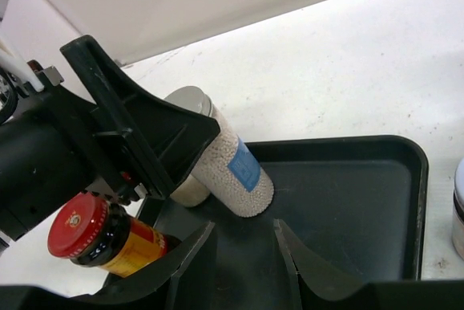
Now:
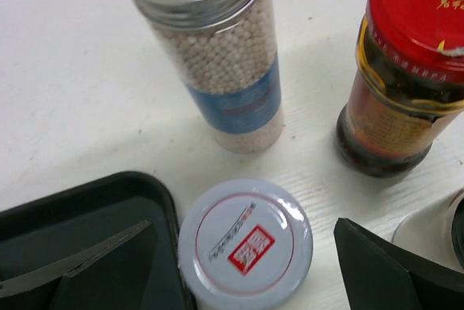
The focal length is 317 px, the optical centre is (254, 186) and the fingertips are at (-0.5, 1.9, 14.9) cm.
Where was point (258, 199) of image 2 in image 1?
out of view
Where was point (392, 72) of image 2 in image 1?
out of view
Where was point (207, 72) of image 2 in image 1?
out of view
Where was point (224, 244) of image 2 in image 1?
out of view
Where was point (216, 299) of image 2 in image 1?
out of view
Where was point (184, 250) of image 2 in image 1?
[462, 170]
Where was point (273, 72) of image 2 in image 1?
out of view
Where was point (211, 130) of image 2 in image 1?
out of view
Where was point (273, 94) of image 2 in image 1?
out of view
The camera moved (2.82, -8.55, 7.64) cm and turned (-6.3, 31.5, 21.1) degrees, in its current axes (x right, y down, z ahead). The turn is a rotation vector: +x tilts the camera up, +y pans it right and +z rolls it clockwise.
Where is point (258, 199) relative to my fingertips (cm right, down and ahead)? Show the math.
In image 1: out of view, so can't triangulate
Estimated depth ≈ 14.4 cm
Right of the camera = (x − centre x) × depth ÷ focal length = (258 − 254) × 14.4 ÷ 317 = 0.2 cm
Down from the camera = (y − centre y) × depth ÷ focal length = (199 − 186) × 14.4 ÷ 317 = 0.6 cm
Offset = (right, down, depth) − fingertips = (0.2, 0.6, 14.4) − (-0.5, 1.9, 14.9) = (0.7, -1.3, -0.5) cm
Between the fingers? maybe
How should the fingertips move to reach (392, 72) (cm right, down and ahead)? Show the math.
In image 1: out of view, so can't triangulate
Estimated depth ≈ 13.1 cm
Right of the camera = (x − centre x) × depth ÷ focal length = (392 − 254) × 13.1 ÷ 317 = 5.7 cm
Down from the camera = (y − centre y) × depth ÷ focal length = (72 − 186) × 13.1 ÷ 317 = -4.7 cm
Offset = (right, down, depth) − fingertips = (5.7, -4.7, 13.1) − (-0.5, 1.9, 14.9) = (6.2, -6.6, -1.8) cm
Between the fingers? no
